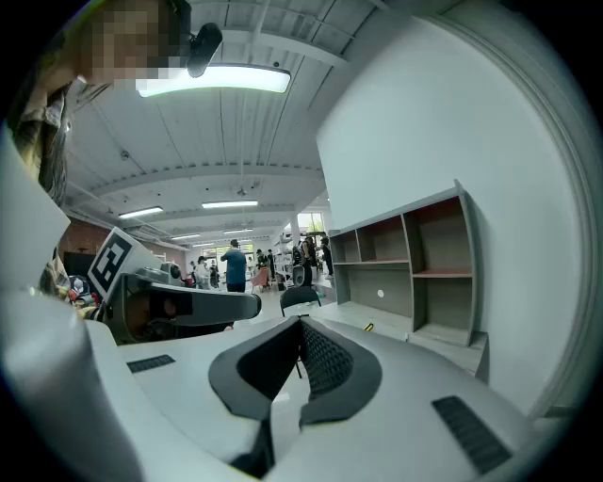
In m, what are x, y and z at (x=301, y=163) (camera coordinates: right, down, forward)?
(-0.020, -1.619, 2.648)

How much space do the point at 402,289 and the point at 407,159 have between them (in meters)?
0.723

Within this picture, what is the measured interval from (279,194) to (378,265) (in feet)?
11.261

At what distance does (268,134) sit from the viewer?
178.8 centimetres

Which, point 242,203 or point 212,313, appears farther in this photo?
point 242,203

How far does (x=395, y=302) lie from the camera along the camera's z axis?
74.7cm

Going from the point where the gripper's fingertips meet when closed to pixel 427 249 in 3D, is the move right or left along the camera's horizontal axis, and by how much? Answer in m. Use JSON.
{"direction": "right", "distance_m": 0.625}

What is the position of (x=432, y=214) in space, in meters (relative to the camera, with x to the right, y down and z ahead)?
(0.614, -0.138, 0.523)

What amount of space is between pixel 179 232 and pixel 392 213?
5.904 metres

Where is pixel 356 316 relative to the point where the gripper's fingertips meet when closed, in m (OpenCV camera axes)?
(0.356, 0.416, 0.713)

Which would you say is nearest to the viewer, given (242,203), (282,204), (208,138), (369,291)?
(369,291)

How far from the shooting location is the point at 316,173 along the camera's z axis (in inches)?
118.31

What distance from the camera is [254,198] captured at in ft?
12.157

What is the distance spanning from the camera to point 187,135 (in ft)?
4.479

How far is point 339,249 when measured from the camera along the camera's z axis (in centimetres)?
115.7

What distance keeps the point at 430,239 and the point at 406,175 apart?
0.358 m

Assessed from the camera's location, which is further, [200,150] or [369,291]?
[200,150]

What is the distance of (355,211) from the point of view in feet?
3.356

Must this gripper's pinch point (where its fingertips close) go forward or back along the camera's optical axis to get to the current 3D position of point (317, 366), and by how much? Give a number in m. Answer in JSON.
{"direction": "back", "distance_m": 0.030}

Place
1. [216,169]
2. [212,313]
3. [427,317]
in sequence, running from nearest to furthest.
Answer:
[212,313] → [427,317] → [216,169]

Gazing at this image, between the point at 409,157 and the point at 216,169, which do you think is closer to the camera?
the point at 409,157

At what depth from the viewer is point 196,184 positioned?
2490 millimetres

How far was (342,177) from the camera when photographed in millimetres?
1112

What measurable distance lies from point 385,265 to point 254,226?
4.363 metres

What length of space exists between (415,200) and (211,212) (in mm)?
4566

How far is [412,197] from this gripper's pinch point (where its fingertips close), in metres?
0.828

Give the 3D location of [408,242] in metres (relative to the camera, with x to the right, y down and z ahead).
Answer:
(0.473, -0.005, 0.548)
